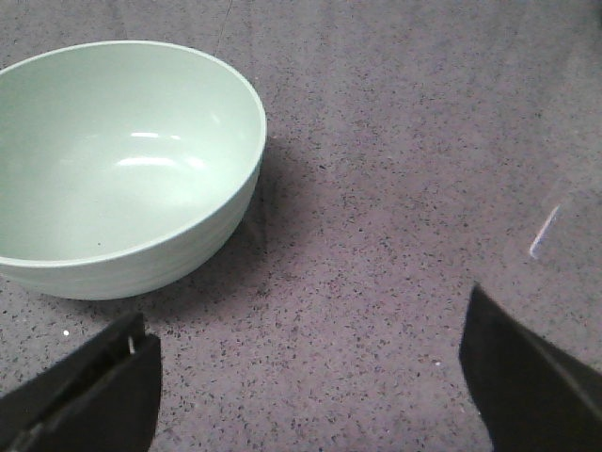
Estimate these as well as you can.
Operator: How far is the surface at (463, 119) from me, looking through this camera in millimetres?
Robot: 449
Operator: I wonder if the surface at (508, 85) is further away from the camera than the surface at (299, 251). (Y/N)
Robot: Y
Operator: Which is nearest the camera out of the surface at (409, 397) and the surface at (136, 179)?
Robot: surface at (409, 397)
